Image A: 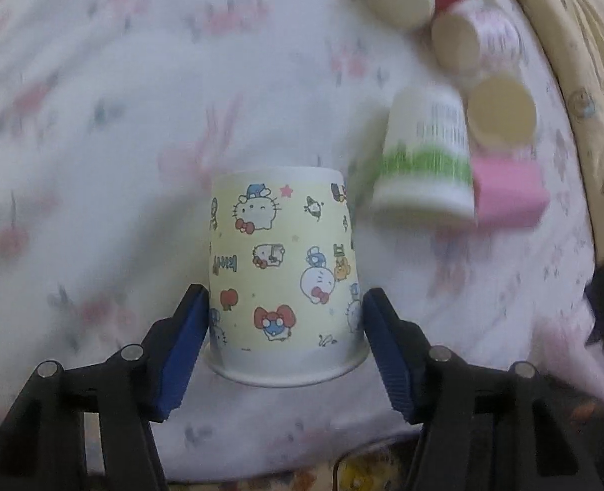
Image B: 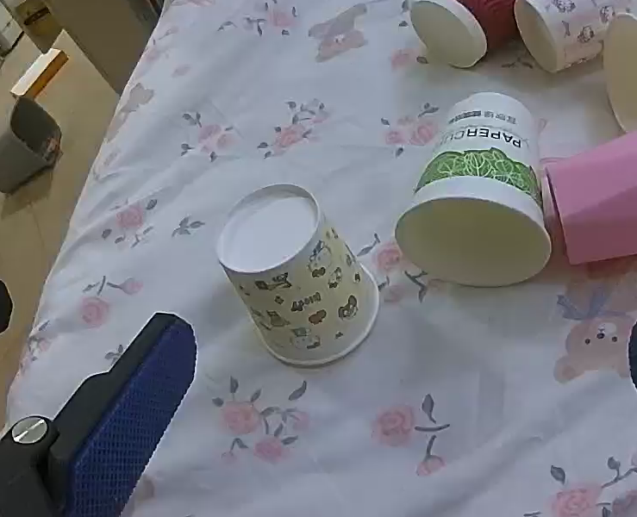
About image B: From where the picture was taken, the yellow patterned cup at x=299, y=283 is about 23.3 cm away.
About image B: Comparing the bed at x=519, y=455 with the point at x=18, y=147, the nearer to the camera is the bed at x=519, y=455.
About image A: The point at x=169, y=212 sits 15.1 cm from the camera.
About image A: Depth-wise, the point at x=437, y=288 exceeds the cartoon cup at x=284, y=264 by 13.2 cm.
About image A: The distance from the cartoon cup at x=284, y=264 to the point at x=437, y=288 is 17.6 cm.
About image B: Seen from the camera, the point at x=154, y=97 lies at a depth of 43.3 cm.
